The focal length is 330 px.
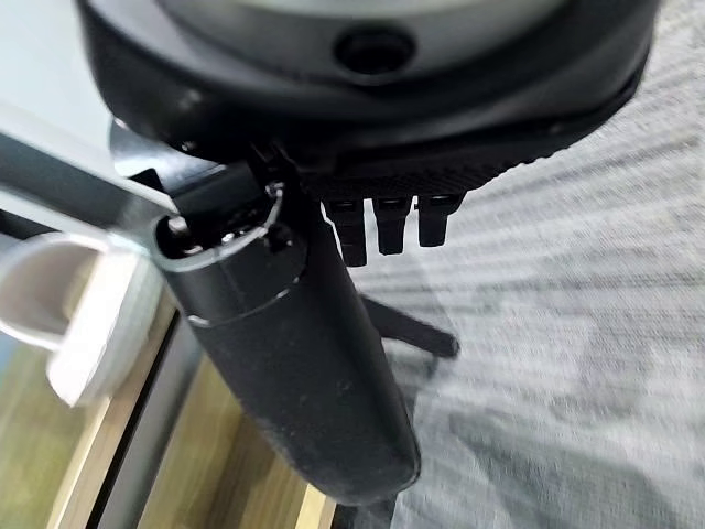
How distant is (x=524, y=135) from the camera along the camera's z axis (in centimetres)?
5.2

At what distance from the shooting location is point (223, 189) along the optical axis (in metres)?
0.06

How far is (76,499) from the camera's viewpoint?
197mm

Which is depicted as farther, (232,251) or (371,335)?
(371,335)

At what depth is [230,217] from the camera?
2.51 inches

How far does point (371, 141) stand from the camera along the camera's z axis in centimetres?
5.3

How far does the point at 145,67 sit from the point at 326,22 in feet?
0.08

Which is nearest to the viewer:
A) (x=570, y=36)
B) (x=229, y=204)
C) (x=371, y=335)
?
(x=570, y=36)

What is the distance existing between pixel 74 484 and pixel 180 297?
0.737 feet

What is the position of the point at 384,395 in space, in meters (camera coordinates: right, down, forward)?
(0.009, 0.032, 0.089)

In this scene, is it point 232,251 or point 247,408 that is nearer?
point 232,251

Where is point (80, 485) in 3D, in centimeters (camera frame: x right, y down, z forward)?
(-16.3, 12.8, 19.8)

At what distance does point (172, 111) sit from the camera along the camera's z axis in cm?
5.0

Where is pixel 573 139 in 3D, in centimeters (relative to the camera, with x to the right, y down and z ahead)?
(3.6, -2.2, 5.5)

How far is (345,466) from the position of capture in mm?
94

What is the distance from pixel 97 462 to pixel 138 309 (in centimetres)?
9.8

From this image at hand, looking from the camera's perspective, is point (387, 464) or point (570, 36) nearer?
point (570, 36)

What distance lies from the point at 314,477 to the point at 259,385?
0.136 feet

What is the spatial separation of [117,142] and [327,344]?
5.5 cm

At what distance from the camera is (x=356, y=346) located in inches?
3.12

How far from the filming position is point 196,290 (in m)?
0.06

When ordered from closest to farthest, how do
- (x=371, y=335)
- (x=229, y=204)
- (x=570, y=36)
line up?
(x=570, y=36)
(x=229, y=204)
(x=371, y=335)

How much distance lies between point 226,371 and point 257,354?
1.0 centimetres
